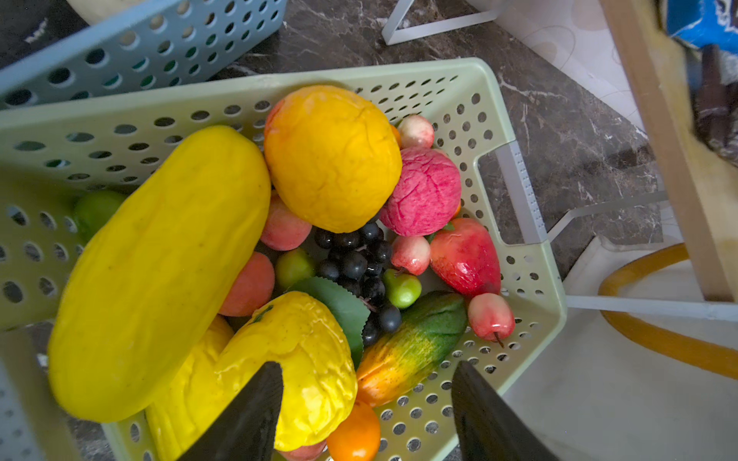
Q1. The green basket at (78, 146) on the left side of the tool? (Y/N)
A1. Y

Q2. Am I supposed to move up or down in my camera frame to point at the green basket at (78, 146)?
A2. up

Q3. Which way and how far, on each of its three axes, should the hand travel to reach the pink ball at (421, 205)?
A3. right: 1.6 inches, up: 0.8 inches, forward: 4.3 inches

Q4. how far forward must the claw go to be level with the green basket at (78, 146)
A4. 2.0 inches

